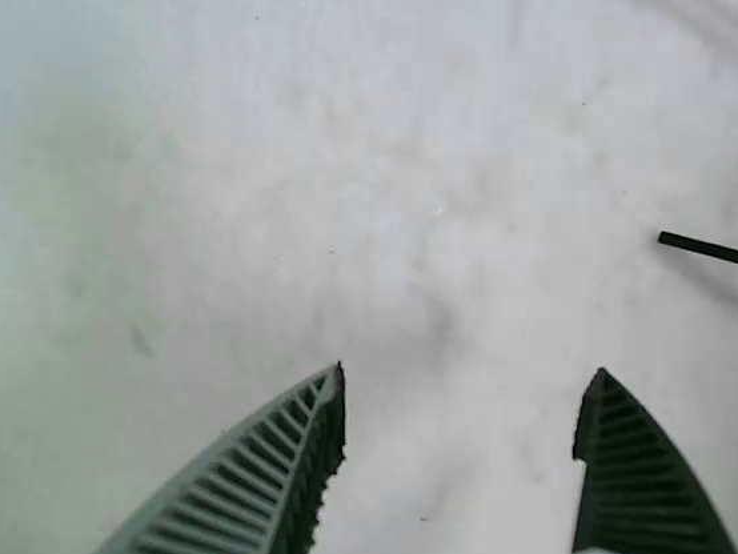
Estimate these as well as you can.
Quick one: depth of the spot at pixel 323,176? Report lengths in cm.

15.2 cm.

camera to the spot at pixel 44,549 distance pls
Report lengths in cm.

16.0 cm.

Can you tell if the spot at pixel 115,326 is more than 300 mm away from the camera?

Nope.

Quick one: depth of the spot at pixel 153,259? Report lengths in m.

0.159 m.

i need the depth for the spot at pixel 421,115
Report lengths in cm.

15.0 cm.

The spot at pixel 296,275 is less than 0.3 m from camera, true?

Yep.

